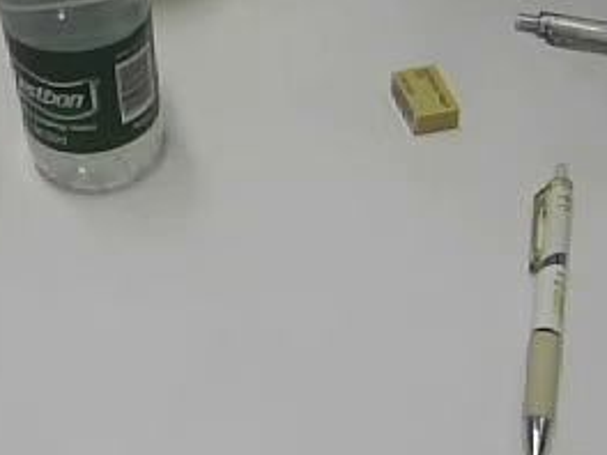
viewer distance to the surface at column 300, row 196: 48 centimeters
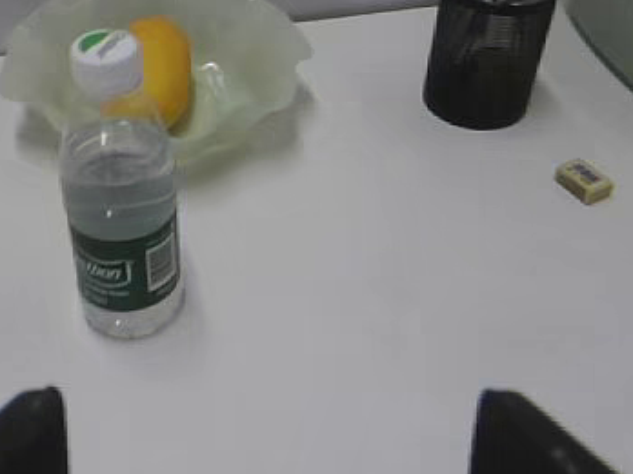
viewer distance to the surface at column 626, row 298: 54 centimeters
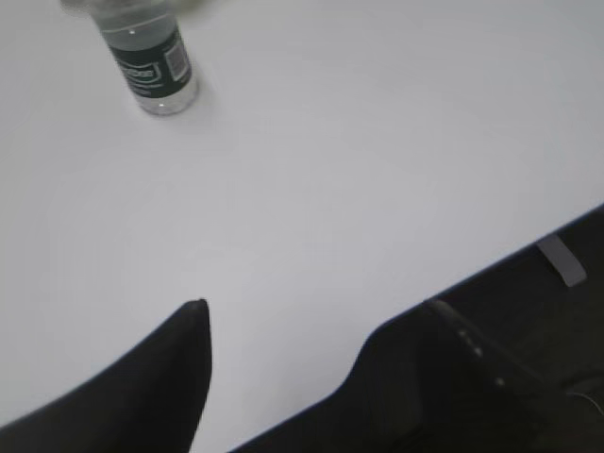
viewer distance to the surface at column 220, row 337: 32 centimeters
